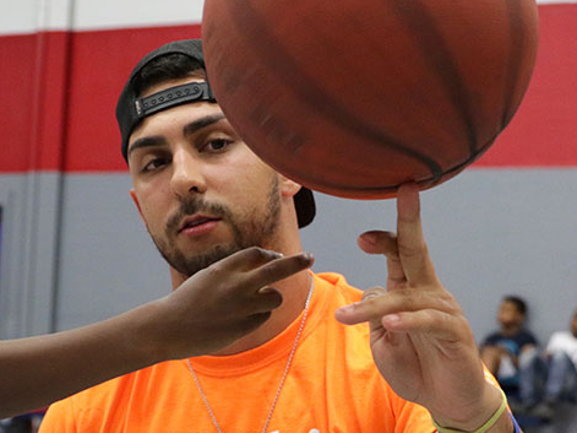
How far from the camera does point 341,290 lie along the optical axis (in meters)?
2.06

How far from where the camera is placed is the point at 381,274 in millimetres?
11356

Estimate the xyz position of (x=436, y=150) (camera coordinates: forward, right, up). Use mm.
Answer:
(1410, 156, 69)

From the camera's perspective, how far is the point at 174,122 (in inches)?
71.9

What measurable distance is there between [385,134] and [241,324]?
270 millimetres

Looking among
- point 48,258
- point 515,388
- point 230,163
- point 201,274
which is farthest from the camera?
point 48,258

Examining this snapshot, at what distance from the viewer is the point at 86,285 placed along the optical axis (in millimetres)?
12477

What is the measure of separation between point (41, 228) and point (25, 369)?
1153 cm

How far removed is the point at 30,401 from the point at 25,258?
11.6 meters

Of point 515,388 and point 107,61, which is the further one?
point 107,61

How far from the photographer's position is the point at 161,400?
1.91 meters

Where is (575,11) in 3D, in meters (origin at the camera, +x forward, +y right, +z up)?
(11.02, 2.33, 1.66)

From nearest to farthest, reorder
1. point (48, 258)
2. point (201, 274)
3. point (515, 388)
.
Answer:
point (201, 274) < point (515, 388) < point (48, 258)

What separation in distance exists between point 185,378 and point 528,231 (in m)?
9.31

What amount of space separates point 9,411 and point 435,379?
456 mm

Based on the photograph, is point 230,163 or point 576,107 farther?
point 576,107

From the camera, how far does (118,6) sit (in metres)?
12.6

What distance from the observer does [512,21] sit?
1438mm

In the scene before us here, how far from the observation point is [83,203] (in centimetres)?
1260

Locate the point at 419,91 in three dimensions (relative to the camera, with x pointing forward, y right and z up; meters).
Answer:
(1.37, 0.13, 0.13)

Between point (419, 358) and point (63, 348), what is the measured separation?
0.39 metres

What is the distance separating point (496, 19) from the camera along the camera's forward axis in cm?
141

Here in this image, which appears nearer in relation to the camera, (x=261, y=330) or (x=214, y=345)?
(x=214, y=345)
